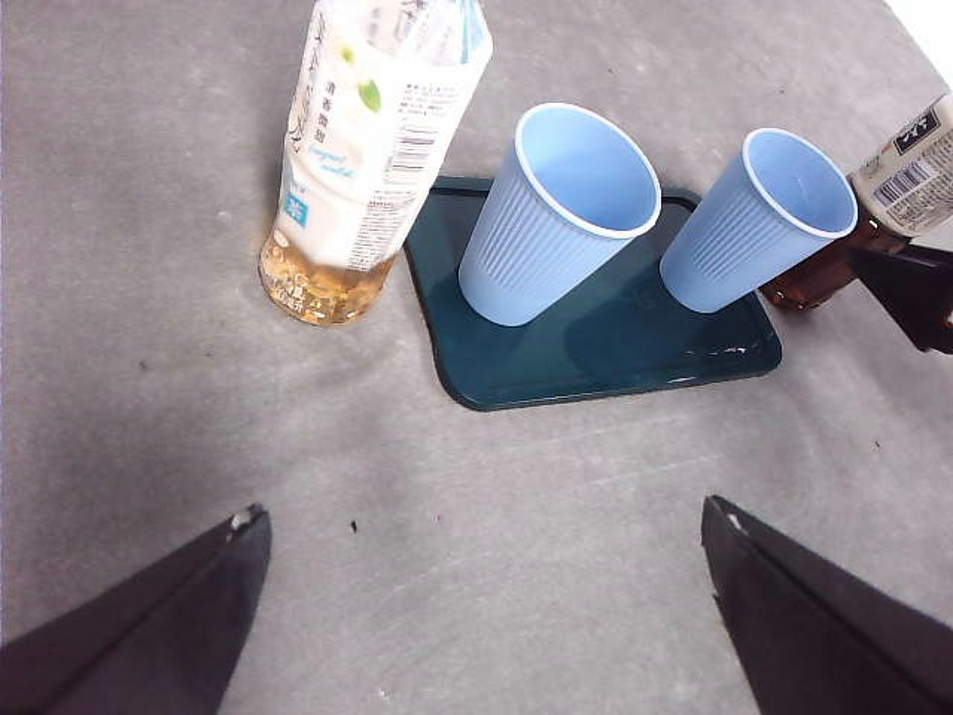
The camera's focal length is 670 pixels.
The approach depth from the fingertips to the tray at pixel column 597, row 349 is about 0.294 m.
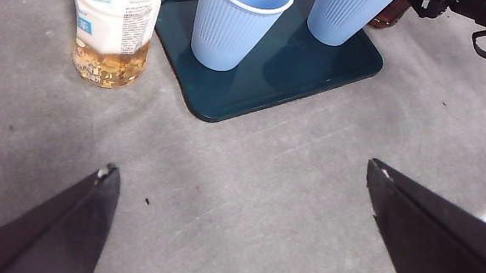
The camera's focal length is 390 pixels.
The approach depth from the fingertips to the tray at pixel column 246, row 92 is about 0.264 m.
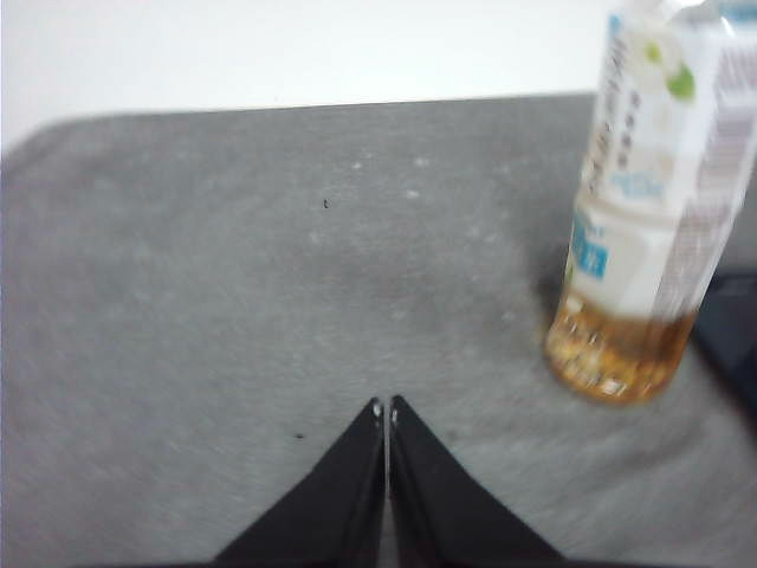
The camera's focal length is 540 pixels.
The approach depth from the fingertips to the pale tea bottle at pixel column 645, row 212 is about 0.105 m.
